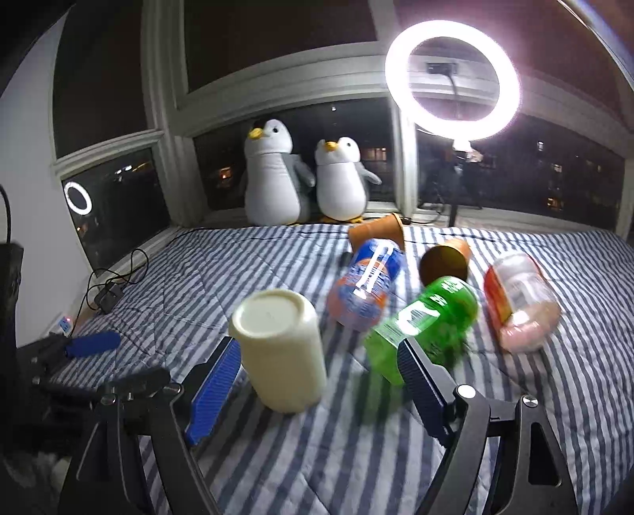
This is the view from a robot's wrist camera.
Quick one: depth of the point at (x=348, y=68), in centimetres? ~40.7 centimetres.
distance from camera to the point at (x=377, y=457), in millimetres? ~152 millimetres.
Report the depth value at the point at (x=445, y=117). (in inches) ~15.3 inches.
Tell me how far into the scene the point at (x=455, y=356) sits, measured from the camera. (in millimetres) ~222 millimetres.
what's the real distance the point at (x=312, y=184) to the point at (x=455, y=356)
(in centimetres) ~47.8 centimetres.
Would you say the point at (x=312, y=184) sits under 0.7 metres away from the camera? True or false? True.
